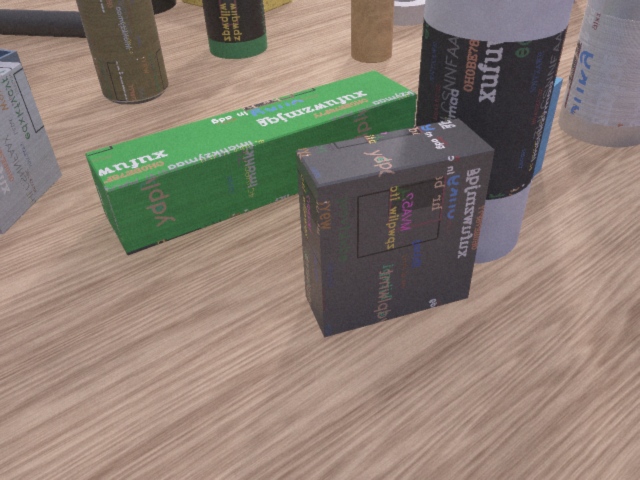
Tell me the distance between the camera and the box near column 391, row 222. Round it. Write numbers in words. nine inches
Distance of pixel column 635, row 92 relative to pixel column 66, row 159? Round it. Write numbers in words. fifteen inches
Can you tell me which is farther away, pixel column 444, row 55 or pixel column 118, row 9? pixel column 118, row 9
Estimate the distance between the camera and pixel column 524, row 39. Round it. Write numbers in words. nine inches
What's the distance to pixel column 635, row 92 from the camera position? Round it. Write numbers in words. fourteen inches
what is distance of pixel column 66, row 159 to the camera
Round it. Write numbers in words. fifteen inches
